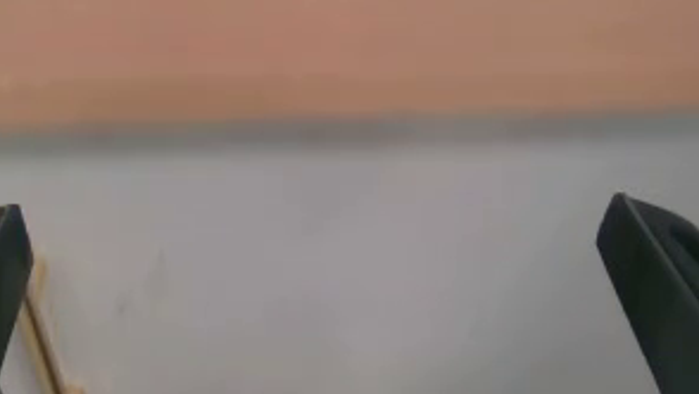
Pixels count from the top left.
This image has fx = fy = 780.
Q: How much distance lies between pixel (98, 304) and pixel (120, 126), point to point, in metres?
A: 0.103 m.
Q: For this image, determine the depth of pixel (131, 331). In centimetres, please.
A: 34.1 cm.
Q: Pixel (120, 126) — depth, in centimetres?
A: 25.8 cm.
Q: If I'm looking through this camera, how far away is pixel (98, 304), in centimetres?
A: 32.6 cm.
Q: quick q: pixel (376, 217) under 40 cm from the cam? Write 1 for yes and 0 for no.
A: 1
